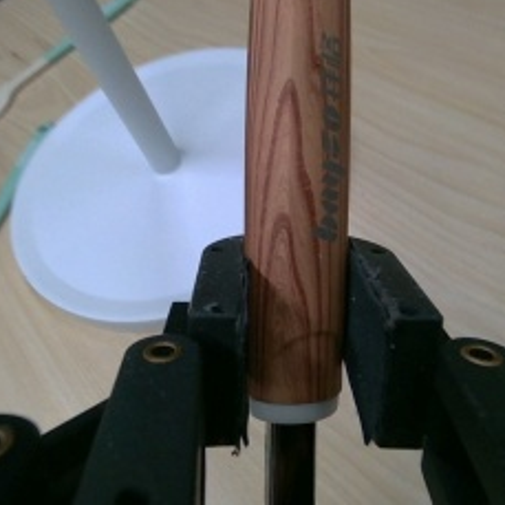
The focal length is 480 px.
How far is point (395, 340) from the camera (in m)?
0.071
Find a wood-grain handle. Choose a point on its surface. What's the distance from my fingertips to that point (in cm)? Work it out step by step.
Where the fingertips would meet: pixel (284, 268), depth ≈ 11.2 cm
Wood-grain handle: pixel (301, 7), depth ≈ 8.7 cm
Forward = object depth - fingertip depth = 8.7 - 11.2 = -2.5 cm
Right of the fingertips ≈ 0.1 cm
Down from the fingertips ≈ -4.9 cm
Total distance = √(forward² + right² + down²) = √((-2.5)² + 0.1² + (-4.9)²) = 5.5 cm
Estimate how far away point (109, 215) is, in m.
0.281
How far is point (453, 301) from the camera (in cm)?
21.5
